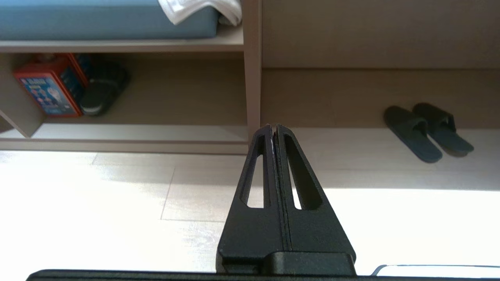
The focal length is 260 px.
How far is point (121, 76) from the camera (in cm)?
104.3
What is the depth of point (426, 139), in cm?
91.8
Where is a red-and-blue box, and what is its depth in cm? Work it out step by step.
Location: (49, 80)
Edges: (34, 100), (78, 76)
Apparent size = √((78 - 34)² + (100 - 76)²) = 50 px
Real size ≈ 16.7 cm
Distance from the camera = focal length · real size / apparent size = 260 · 16.7 / 50 = 86.8 cm
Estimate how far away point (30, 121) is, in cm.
90.5
